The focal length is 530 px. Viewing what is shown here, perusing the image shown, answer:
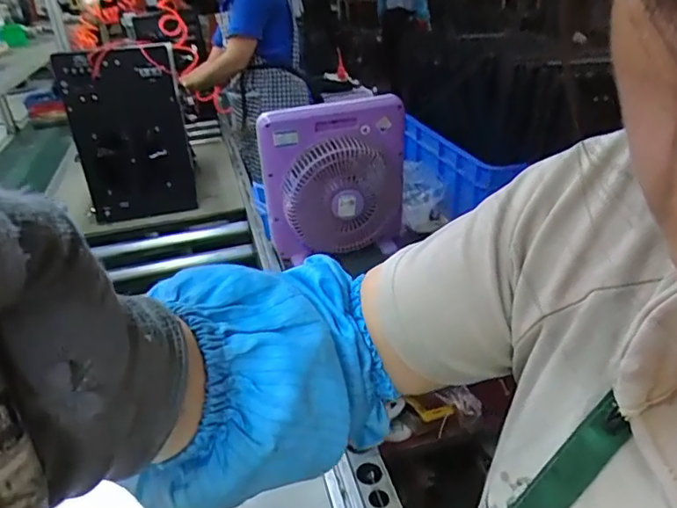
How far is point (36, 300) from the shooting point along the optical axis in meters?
0.120

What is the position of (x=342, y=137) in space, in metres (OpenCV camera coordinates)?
(0.008, -0.244, 1.112)

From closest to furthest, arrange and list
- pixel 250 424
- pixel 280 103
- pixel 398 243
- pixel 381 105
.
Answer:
pixel 250 424
pixel 381 105
pixel 398 243
pixel 280 103

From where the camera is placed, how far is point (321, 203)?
3.675 feet

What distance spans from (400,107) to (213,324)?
3.311 ft

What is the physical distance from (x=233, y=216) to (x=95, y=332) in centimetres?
149.1

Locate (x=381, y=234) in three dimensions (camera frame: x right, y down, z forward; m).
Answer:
(0.099, -0.046, 1.226)

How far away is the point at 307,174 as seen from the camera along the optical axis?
1.071m

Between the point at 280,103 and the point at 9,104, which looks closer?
the point at 280,103

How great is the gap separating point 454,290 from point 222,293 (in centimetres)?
11.5

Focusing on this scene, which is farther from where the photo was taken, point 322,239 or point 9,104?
point 9,104

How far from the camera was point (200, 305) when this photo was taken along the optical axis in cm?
22.8

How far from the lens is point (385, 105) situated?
3.738 ft

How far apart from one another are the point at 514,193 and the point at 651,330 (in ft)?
0.358

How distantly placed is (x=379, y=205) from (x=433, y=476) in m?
0.730

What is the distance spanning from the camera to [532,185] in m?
0.256

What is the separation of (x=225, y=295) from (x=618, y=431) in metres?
0.165

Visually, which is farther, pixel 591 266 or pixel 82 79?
pixel 82 79

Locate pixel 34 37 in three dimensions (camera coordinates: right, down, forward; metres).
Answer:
(-1.141, -0.814, 1.991)

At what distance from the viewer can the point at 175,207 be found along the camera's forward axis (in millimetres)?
1535

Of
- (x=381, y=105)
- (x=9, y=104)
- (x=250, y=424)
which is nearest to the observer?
(x=250, y=424)

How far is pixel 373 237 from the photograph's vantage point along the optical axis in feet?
3.987

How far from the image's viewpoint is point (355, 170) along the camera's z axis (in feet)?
3.677
